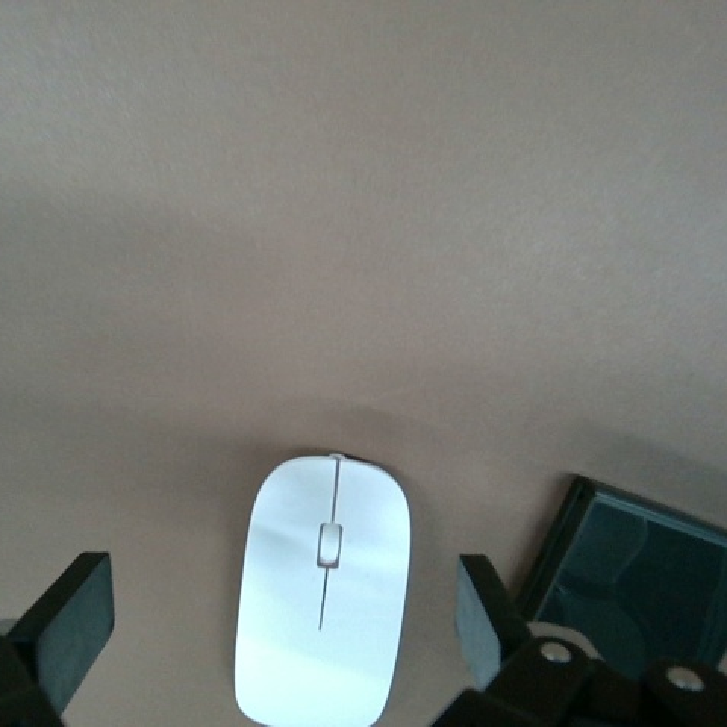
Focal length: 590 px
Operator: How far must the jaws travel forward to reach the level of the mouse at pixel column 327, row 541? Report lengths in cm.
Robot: 3.1 cm
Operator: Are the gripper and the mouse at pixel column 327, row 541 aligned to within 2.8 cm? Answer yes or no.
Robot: Yes
